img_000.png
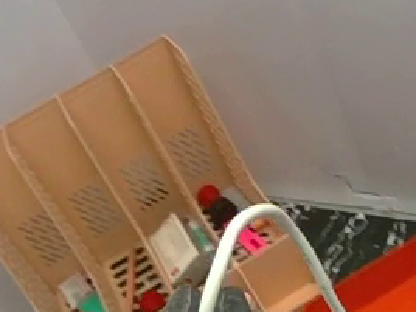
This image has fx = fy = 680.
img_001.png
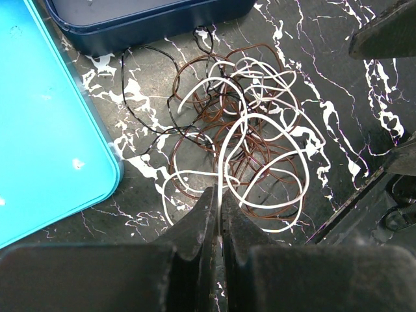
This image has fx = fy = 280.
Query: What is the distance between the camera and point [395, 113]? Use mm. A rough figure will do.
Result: 329
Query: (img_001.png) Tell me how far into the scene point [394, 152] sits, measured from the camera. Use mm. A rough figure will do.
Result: 94
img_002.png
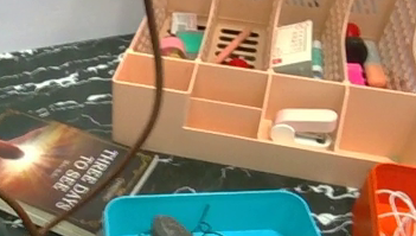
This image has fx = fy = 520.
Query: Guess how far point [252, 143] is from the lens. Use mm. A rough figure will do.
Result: 575
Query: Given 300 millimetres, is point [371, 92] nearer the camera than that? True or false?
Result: False.
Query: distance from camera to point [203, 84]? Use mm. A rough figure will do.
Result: 600
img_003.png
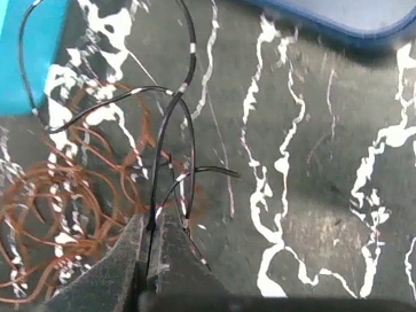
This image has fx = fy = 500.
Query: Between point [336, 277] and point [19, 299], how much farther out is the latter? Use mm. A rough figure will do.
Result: 75
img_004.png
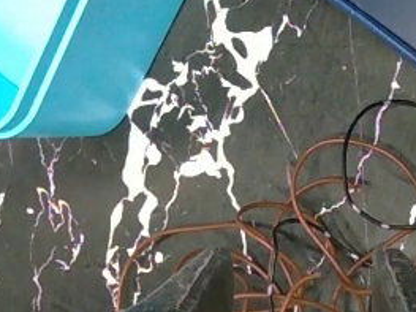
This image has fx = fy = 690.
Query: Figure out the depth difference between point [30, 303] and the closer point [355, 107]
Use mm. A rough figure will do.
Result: 88
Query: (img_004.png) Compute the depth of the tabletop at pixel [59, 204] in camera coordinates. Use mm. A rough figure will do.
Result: 324
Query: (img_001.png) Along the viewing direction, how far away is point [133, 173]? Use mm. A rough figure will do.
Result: 266
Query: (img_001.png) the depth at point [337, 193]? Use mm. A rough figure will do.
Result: 316
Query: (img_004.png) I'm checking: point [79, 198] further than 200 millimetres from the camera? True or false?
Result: True.
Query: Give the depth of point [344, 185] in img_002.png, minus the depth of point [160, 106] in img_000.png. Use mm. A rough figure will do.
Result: -339
